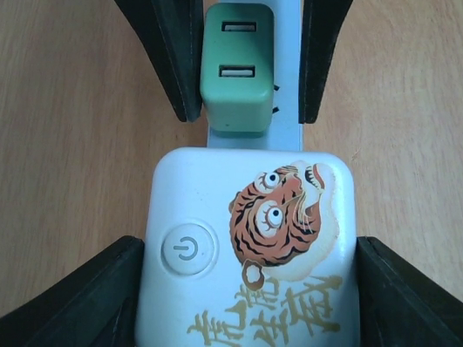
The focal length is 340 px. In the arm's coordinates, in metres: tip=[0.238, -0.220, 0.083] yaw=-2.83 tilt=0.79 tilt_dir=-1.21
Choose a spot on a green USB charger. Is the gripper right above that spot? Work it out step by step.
Green USB charger: at (238, 37)
Spot straight below the gripper: (248, 256)
Error right in the picture ≈ -0.005 m
Error up in the picture ≈ 0.071 m
Picture right, in the arm's axes = (cos(yaw), sin(yaw)) = (cos(-2.83), sin(-2.83)) = (-0.952, -0.307)
Picture up, in the arm's axes = (-sin(yaw), cos(yaw)) = (0.307, -0.952)
Move = error right × picture right + error up × picture up = -0.005 × (-0.952, -0.307) + 0.071 × (0.307, -0.952) = (0.027, -0.066) m
Target = tip + move = (0.238, -0.220) + (0.027, -0.066) = (0.265, -0.286) m
Distance to move = √(0.027² + (-0.066)²) = 0.071 m
Lined up (within 0.02 m)? 0.071 ≥ 0.02, so no
